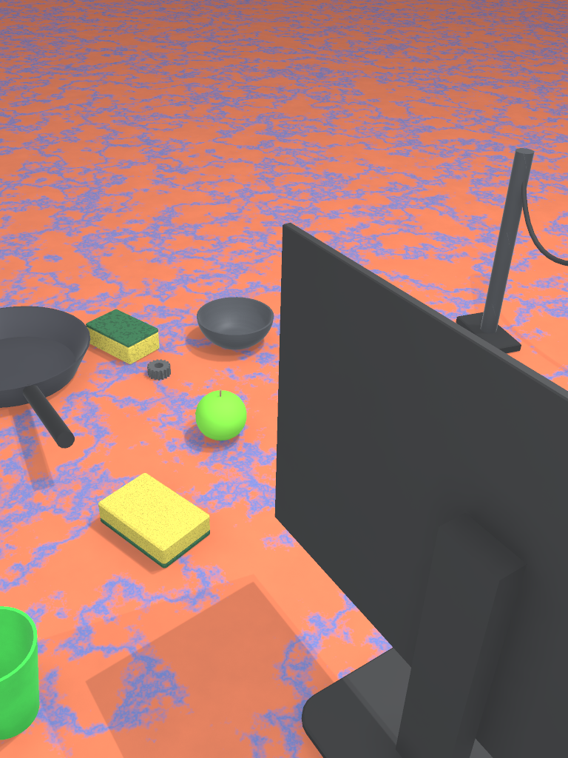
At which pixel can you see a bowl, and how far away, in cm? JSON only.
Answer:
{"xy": [235, 322], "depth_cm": 127.2}

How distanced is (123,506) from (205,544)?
4.09 inches

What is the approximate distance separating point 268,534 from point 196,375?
0.346m

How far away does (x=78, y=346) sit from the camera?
1183mm

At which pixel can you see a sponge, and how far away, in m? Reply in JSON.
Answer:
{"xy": [154, 520], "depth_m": 0.860}

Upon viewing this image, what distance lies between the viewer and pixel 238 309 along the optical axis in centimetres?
127.3

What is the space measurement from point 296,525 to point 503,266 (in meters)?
0.627

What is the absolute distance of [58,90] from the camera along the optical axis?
2.535m

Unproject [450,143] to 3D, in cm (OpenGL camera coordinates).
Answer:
(47.2, 66.5, -216.0)

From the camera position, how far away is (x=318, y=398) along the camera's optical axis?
652mm

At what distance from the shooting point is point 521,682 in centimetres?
53.3

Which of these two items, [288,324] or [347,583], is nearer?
[288,324]

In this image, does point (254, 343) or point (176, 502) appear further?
point (254, 343)

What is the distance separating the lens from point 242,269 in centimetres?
146.1

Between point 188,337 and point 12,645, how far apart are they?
641 mm

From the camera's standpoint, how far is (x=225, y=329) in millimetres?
1263

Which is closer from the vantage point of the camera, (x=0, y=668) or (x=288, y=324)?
(x=288, y=324)

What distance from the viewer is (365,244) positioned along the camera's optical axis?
1.573m

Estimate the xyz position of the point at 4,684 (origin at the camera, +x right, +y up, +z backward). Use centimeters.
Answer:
(-22.8, -24.8, -62.1)
